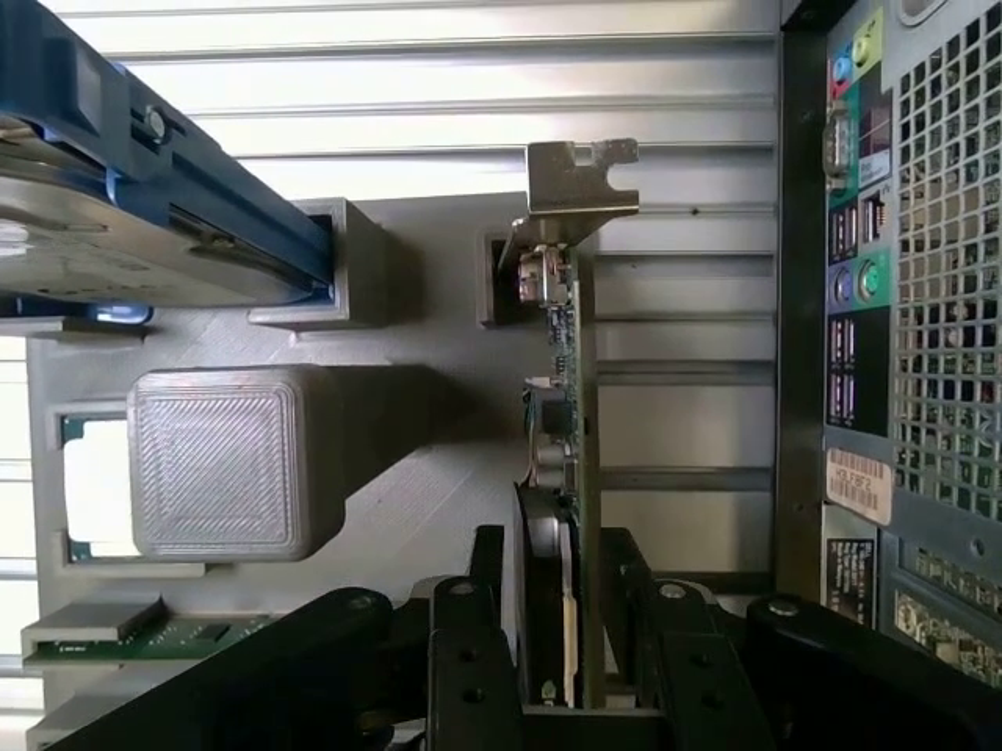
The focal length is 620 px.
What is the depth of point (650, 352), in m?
0.230
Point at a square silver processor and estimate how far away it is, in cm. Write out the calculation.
Location: (238, 477)
Endpoints: (130, 468), (340, 460)
Span in the image = √((340 - 130)² + (468 - 460)²) = 210 px
Real span ≈ 2.9 cm
Distance = focal length × real span / span in the image = 620 × 2.9 / 210 = 8.6 cm
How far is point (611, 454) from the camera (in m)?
0.232
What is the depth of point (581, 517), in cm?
14.6
